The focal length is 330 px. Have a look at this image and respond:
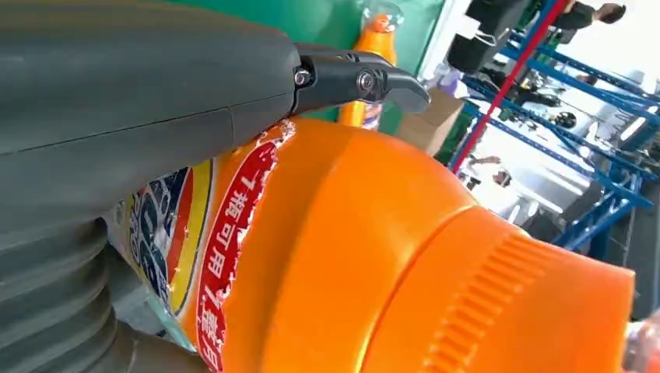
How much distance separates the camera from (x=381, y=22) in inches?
18.35

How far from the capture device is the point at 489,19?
80.2cm

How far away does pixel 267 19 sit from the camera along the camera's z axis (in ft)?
1.17
